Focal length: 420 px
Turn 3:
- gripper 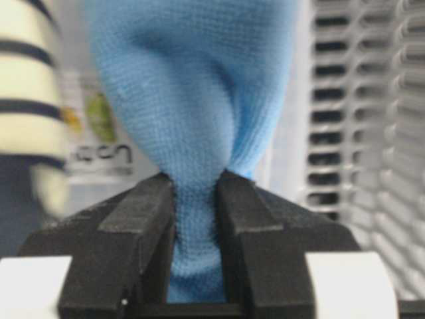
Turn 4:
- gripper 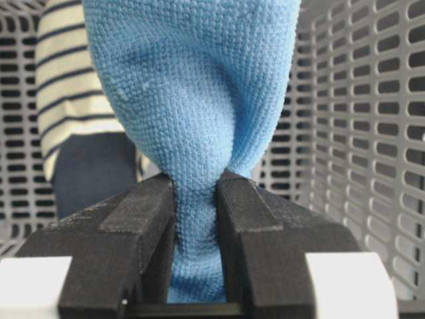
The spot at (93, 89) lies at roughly 13.9 inches from the camera.
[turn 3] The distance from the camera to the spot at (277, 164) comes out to 8.2 inches.
